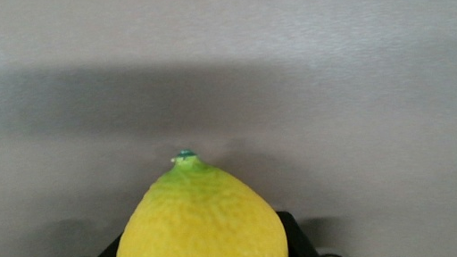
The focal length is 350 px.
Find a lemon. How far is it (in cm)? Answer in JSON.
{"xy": [203, 248], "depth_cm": 10.3}
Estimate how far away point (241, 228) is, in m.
0.110
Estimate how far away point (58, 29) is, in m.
0.139
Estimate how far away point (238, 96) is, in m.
0.141
